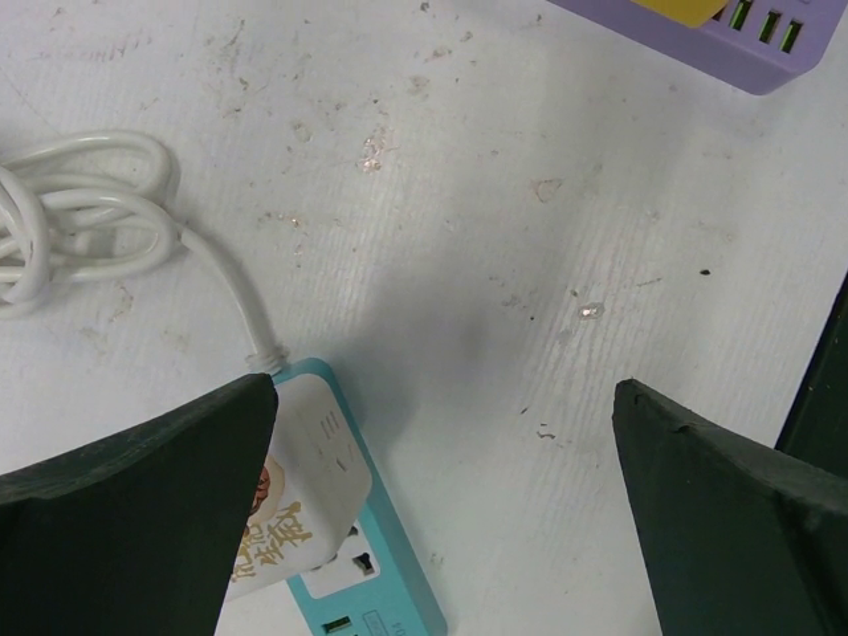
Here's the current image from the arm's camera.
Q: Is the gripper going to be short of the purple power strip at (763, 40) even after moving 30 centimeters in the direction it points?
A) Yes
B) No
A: B) No
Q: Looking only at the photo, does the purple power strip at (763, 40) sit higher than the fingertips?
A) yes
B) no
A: A) yes
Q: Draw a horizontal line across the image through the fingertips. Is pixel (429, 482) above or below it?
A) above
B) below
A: B) below
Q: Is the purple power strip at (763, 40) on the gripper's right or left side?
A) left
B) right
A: B) right
